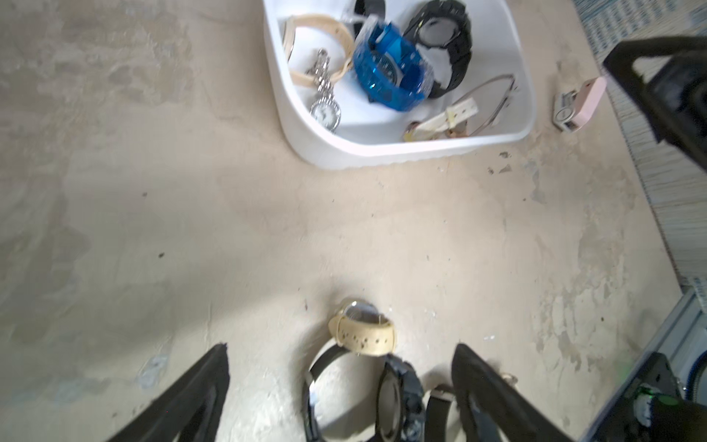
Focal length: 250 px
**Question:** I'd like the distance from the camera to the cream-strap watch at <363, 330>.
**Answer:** approx. 6 in

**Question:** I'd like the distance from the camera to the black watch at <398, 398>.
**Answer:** approx. 6 in

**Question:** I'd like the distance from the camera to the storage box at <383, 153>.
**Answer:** approx. 6 in

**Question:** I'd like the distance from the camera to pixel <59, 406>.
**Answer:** approx. 5 in

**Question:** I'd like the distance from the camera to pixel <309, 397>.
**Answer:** approx. 6 in

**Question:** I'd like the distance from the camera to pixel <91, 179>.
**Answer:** approx. 6 in

